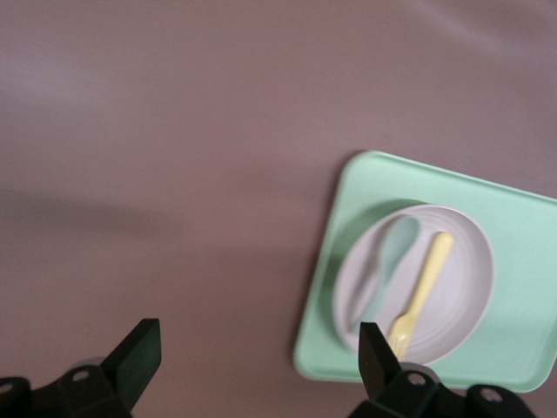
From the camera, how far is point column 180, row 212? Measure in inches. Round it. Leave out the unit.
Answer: 13
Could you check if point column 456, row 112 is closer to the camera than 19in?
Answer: Yes
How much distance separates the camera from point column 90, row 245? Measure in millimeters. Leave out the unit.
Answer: 312
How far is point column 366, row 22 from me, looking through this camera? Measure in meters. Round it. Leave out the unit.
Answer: 0.32
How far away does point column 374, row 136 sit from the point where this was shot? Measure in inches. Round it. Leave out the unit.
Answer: 14
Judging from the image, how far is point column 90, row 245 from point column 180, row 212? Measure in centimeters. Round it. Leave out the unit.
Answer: 9
